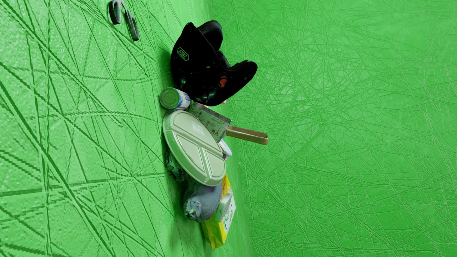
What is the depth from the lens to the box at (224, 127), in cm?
104.9
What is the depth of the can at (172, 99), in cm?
87.0
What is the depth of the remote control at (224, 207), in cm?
95.7
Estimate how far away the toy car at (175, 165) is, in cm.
80.1
